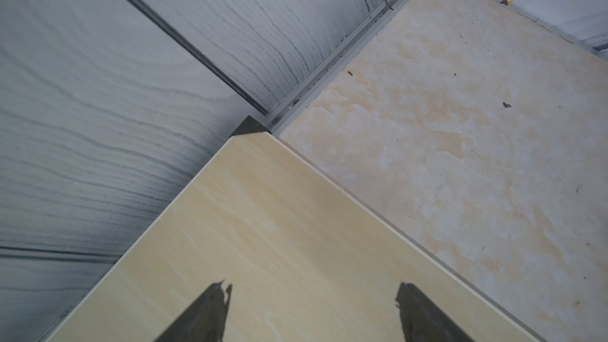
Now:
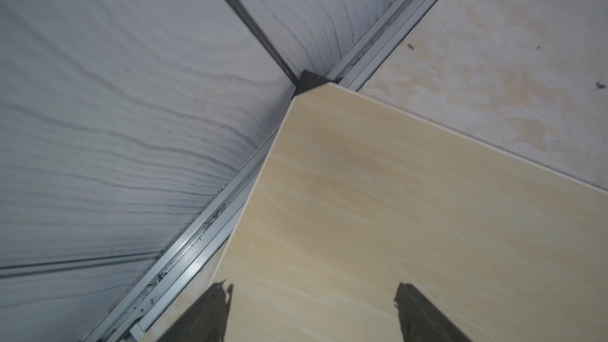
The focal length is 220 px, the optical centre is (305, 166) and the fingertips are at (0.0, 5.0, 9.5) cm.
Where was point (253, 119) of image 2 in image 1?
[209, 131]
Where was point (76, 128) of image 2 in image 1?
[29, 121]
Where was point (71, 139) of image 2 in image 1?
[25, 130]
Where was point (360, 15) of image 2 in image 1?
[309, 48]
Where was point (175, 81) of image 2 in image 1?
[122, 90]
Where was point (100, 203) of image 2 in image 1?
[51, 192]
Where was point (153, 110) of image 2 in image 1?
[102, 113]
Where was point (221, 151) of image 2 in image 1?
[177, 158]
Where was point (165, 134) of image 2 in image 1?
[116, 135]
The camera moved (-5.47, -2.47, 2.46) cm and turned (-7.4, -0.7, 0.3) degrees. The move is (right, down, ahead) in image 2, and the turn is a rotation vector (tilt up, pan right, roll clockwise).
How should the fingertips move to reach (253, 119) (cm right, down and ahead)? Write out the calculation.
Same point in image 1: (209, 131)
Lens distortion: small
Corrected for the turn = (209, 131) rotated by (7.4, 0.7, -0.3) degrees = (209, 102)
Shift in x = 209 - 253 = -44 px
Pixels from centre = 209 - 305 = -96 px
Depth = (focal length · move right - pixels from centre · move ahead) / shift = (220 · (-5.47) - (-96) · 2.46) / (-44) = (-1203.4 - (-236.16)) / (-44) = -967.24 / (-44) = 22.0 cm
Right of the camera ≈ -5.2 cm
Down from the camera ≈ -4.4 cm
Offset = (right, down, depth) - fingertips = (-5.2, -4.4, 22.0) - (0.0, 5.0, 9.5) = (-5.2, -9.4, 12.5) cm
Between the fingers? no
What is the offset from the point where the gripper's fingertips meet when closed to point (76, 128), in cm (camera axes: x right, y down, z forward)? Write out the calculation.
Same point in image 1: (29, 121)
Lens distortion: small
Corrected for the turn = (29, 121) rotated by (7.4, 0.7, -0.3) degrees = (26, 93)
Shift in x = 26 - 76 = -50 px
Pixels from centre = 26 - 305 = -279 px
Depth = (focal length · move right - pixels from centre · move ahead) / shift = (220 · (-5.47) - (-279) · 2.46) / (-50) = (-1203.4 - (-686.34)) / (-50) = -517.06 / (-50) = 10.3 cm
Right of the camera = (x - centre x) · depth / focal length = (76 - 305) · 10.3 / 220 = -10.7 cm
Down from the camera = (y - centre y) · depth / focal length = (128 - 166) · 10.3 / 220 = -1.8 cm
Offset = (right, down, depth) - fingertips = (-10.7, -1.8, 10.3) - (0.0, 5.0, 9.5) = (-10.7, -6.8, 0.8) cm
Between the fingers? no
